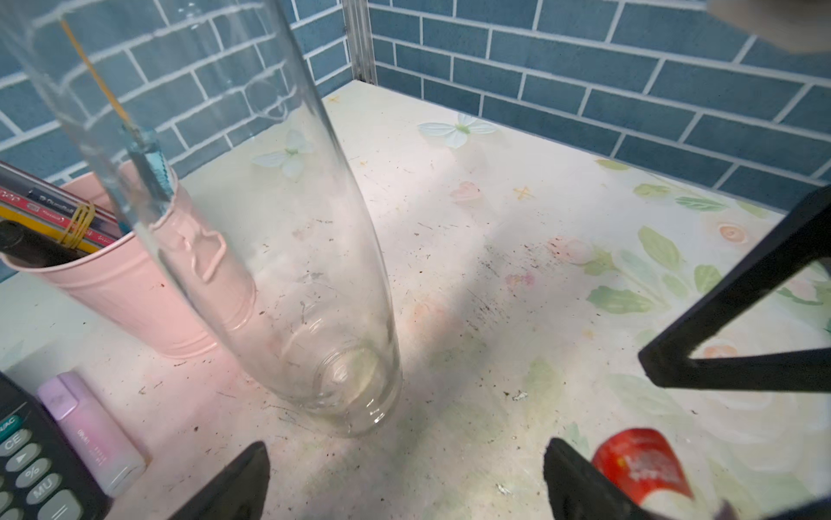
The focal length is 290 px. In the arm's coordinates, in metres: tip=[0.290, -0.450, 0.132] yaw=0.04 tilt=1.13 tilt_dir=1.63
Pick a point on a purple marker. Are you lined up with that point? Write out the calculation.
Purple marker: pixel (90, 432)
Spot straight below the gripper: (412, 482)
Error right in the image ≈ -0.237 m
Error up in the image ≈ 0.029 m
Image right, in the arm's axes = (cos(yaw), sin(yaw)) = (cos(0.04), sin(0.04)) = (0.999, 0.040)
Image up, in the arm's axes = (-sin(yaw), cos(yaw)) = (-0.040, 0.999)
Move = error right * image right + error up * image up = -0.237 * (0.999, 0.040) + 0.029 * (-0.040, 0.999) = (-0.238, 0.019) m
New position = tip + move = (0.290, -0.450) + (-0.238, 0.019) = (0.052, -0.431) m
Length of the move = sqrt((-0.238)^2 + 0.019^2) = 0.239 m
Lined up (within 0.02 m)? 0.239 >= 0.02, so no
